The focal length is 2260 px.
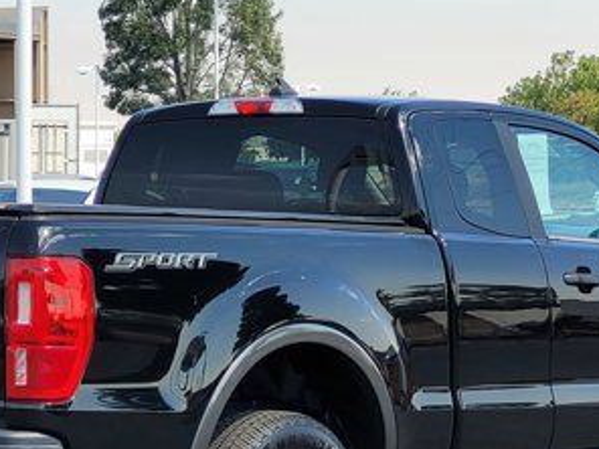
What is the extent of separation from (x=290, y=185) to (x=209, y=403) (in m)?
1.73

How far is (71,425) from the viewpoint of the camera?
22.4 ft

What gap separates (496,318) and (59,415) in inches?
81.3

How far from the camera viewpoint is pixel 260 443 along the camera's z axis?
23.7 feet

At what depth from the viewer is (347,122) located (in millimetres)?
8563

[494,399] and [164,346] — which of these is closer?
[164,346]

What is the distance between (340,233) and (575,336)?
1310 millimetres

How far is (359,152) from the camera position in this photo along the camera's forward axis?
851cm

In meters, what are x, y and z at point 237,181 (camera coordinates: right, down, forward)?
(-0.24, -0.17, 8.75)

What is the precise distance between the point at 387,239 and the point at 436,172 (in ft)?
1.84

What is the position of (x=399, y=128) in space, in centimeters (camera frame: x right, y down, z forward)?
(37, -36, 841)

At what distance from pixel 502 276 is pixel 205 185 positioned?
4.16ft

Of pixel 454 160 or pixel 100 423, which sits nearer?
pixel 100 423

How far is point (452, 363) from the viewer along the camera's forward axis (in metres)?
8.06

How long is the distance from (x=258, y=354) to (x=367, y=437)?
2.74ft

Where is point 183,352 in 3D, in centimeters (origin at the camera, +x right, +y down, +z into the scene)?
(-36, 40, 703)

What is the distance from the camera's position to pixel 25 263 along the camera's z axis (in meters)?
6.81

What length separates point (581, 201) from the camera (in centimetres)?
902

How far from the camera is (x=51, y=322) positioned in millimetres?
6802

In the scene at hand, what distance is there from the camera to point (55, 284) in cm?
680
